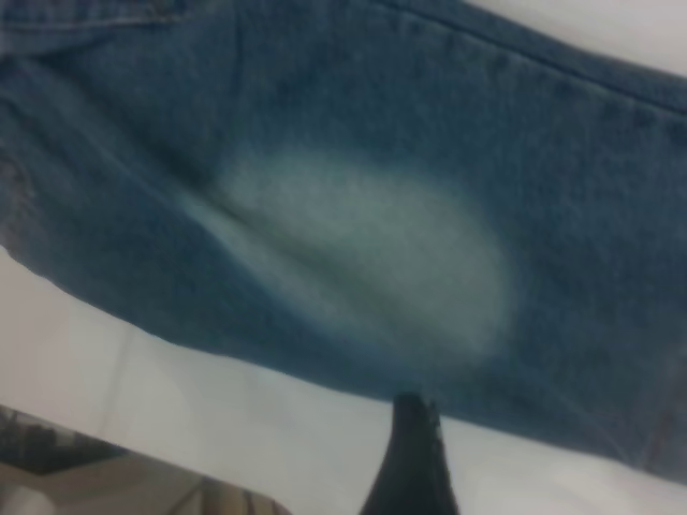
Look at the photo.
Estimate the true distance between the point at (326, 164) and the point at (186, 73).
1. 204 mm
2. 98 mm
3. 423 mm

2.

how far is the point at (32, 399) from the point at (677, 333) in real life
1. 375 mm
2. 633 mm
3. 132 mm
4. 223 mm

1.

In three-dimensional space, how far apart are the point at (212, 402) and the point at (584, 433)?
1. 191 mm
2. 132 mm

1.

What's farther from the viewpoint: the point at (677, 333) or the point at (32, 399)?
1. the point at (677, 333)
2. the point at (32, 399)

2.

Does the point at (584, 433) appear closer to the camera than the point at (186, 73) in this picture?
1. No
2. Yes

2.

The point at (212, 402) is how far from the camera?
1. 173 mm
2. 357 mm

2.

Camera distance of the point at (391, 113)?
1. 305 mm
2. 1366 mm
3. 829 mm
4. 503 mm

1.

